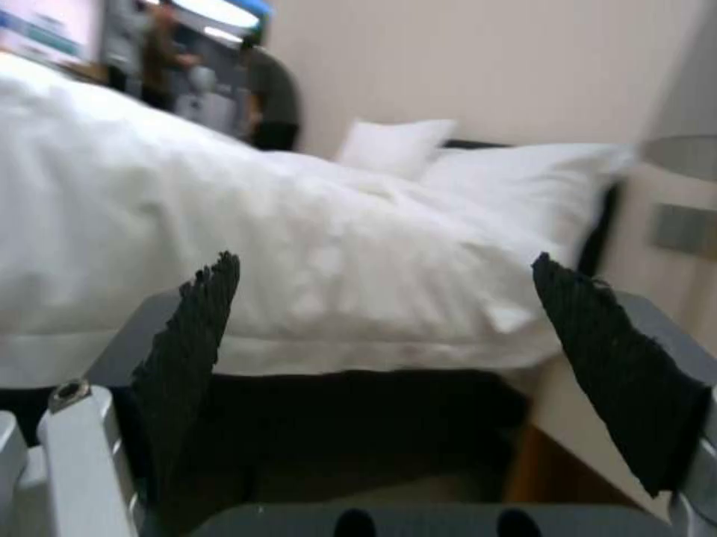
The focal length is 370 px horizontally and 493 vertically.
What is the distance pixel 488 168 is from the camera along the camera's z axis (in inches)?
47.79

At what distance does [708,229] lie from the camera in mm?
921

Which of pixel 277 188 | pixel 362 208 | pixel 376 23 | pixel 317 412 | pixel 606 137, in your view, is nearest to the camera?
pixel 277 188

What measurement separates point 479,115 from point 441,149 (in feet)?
0.607

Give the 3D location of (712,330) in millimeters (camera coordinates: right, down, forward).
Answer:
(866, 113, 889)

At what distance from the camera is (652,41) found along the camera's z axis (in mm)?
1008

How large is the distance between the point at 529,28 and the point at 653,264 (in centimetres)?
73.9

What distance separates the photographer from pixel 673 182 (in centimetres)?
98.5

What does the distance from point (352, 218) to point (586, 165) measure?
0.847m

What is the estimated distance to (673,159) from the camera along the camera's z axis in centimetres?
79.1

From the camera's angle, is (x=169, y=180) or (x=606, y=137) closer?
(x=169, y=180)

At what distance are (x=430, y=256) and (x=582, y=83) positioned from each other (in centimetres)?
89.9

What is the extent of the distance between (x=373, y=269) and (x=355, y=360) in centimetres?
11.0

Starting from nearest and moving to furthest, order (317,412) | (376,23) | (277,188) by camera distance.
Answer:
(277,188), (317,412), (376,23)

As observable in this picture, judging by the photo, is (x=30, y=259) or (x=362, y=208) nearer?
(x=30, y=259)

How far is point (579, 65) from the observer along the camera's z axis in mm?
1161

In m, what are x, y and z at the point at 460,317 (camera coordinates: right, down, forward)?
(0.184, 0.066, 0.663)

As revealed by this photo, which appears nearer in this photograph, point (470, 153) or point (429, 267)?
point (429, 267)

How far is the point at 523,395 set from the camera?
3.047ft

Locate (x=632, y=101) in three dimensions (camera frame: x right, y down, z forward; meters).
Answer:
(0.789, -0.365, 1.040)

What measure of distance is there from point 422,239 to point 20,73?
52.6 cm

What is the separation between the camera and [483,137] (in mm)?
1458

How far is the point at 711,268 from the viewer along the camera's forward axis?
90.9 centimetres
